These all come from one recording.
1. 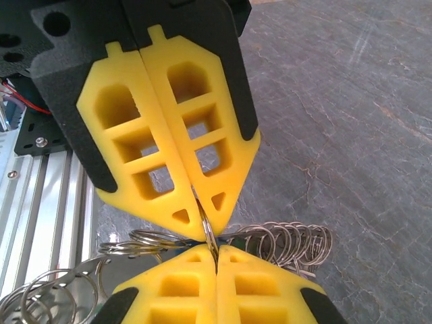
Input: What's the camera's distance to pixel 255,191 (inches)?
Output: 11.6 inches
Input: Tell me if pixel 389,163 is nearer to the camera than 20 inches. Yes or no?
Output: yes
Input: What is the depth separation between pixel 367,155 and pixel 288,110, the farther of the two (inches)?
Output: 2.0 inches
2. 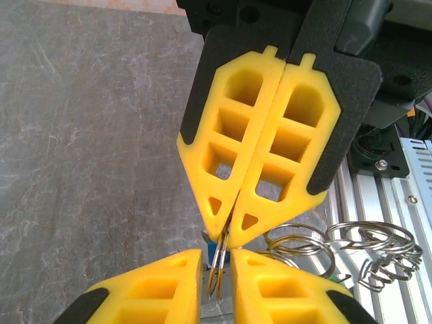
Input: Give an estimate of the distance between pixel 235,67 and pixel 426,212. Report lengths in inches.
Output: 13.2 inches
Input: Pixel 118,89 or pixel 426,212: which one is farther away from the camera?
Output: pixel 118,89
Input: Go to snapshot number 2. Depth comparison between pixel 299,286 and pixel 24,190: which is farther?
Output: pixel 24,190
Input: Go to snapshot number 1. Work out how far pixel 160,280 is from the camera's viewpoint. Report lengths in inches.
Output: 2.7 inches
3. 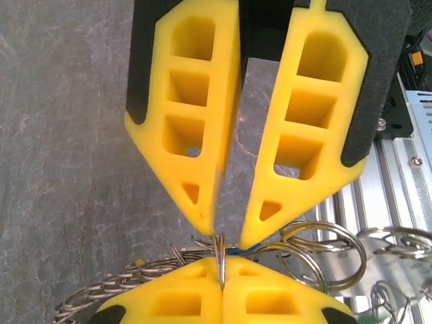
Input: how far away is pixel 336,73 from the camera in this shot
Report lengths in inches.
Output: 3.1 inches
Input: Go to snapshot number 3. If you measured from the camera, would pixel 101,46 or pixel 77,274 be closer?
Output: pixel 77,274
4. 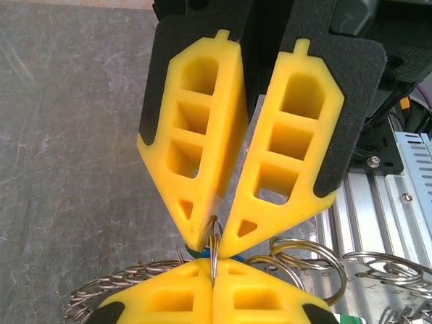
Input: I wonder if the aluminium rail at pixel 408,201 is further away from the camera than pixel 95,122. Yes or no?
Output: no
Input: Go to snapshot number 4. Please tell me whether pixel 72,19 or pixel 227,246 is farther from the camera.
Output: pixel 72,19
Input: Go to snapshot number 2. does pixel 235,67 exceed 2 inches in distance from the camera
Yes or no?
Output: yes
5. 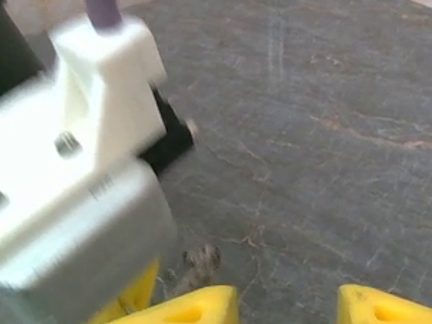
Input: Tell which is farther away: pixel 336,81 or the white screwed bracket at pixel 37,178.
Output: pixel 336,81
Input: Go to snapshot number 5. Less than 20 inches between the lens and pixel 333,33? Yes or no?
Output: no
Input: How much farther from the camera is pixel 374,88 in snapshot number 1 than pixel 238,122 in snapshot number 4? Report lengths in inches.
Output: 11.8 inches
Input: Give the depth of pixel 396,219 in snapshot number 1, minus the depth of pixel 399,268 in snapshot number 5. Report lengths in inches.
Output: -4.1 inches
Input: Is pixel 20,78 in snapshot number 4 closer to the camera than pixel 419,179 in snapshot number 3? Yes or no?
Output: no
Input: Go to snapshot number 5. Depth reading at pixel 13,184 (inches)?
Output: 5.3 inches
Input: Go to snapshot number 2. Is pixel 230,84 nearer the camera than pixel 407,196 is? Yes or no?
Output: yes
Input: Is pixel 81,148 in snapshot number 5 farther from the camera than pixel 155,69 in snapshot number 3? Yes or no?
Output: yes
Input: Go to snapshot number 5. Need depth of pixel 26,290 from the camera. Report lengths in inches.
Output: 4.9 inches
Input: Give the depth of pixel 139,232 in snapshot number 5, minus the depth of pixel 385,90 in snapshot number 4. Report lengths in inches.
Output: 1.3 inches
